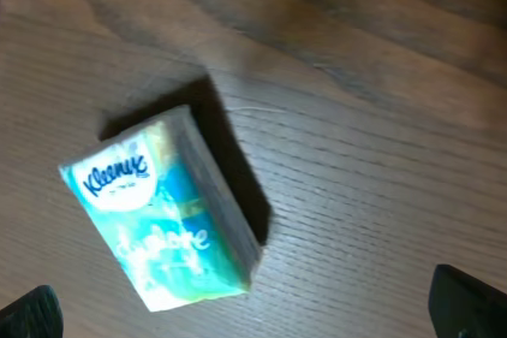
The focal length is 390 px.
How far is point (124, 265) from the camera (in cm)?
15.8
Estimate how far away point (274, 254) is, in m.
0.172
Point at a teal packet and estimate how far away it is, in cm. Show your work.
Position in the image: (147, 184)
Endpoints: (120, 133), (205, 299)
Apparent size = sqrt((205 - 120)**2 + (299 - 133)**2) = 186 px
Actual size ~ 7.1 cm
Depth = focal length * actual size / apparent size = 390 * 7.1 / 186 = 14.9 cm
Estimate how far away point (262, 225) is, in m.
0.167
